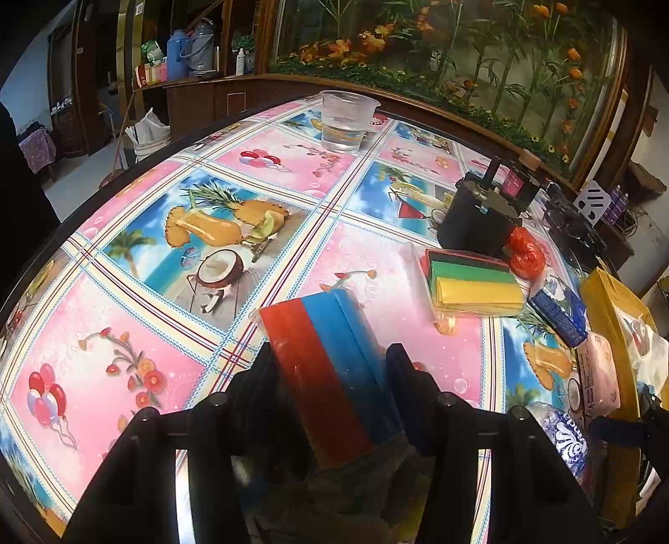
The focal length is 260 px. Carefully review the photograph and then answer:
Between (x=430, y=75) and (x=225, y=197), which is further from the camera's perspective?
(x=430, y=75)

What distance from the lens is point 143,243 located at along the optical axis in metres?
0.152

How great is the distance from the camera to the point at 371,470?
96mm

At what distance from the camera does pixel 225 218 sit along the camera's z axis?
0.186 meters

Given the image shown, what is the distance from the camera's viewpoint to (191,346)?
0.396 feet

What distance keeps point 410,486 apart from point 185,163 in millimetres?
325

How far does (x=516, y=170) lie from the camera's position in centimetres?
28.9

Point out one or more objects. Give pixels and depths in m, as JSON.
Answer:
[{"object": "fruit-print tablecloth", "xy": [146, 355], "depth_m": 0.109}]

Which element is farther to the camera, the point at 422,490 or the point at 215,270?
the point at 215,270

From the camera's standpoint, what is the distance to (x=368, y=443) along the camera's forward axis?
0.092 meters

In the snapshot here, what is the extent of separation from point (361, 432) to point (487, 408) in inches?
3.43

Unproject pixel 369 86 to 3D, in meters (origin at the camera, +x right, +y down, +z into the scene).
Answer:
(0.177, -0.941, 0.971)

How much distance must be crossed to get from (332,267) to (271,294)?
0.152 feet

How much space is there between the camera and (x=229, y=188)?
0.689ft

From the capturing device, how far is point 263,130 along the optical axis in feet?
0.977

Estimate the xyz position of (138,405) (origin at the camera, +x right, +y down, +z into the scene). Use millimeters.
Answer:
(-100, 64, 92)

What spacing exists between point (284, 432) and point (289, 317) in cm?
5.6

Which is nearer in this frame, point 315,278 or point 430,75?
point 315,278
